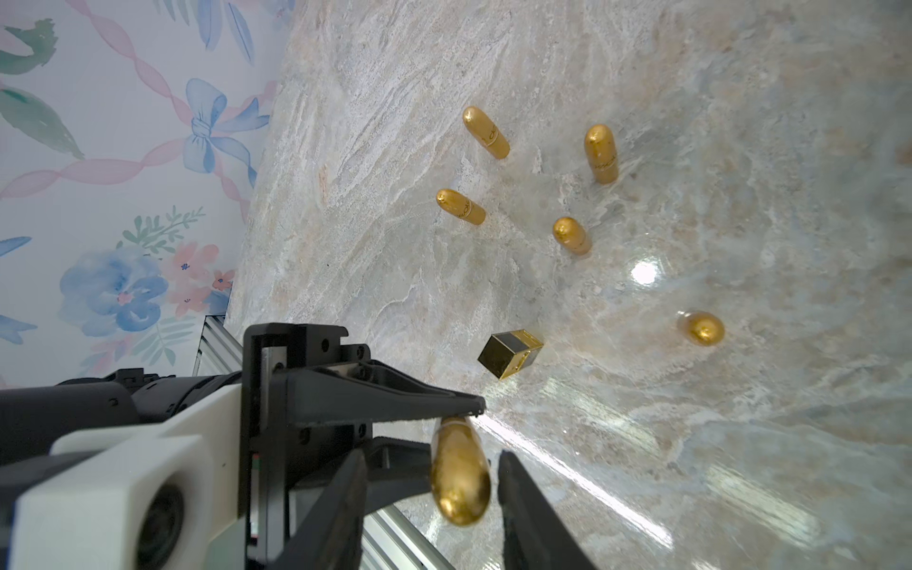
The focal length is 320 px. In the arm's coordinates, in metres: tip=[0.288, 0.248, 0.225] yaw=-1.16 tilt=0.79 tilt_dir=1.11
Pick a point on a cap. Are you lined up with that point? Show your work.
Cap: at (459, 479)
Spot straight below the gripper: (573, 375)
Gap right in the image ≈ 0.005 m, after correcting for the viewing angle (in raw pixels, the point is left of the landing spot)
Gap up in the image ≈ -0.003 m
Image right, in the arm's axes = (cos(yaw), sin(yaw)) = (cos(-1.16), sin(-1.16)) = (0.399, -0.917)
Image up, in the arm's axes = (-sin(yaw), cos(yaw)) = (0.917, 0.399)
Move = gap right * image right + gap up * image up = 0.005 * (0.399, -0.917) + (-0.003) * (0.917, 0.399) = (-0.001, -0.006) m
Goal = tip + move = (0.288, 0.248) + (-0.001, -0.006) = (0.287, 0.242) m
Length of the move = sqrt((-0.001)^2 + (-0.006)^2) = 0.006 m
Lined up (within 0.02 m)? 0.006 < 0.02, so yes
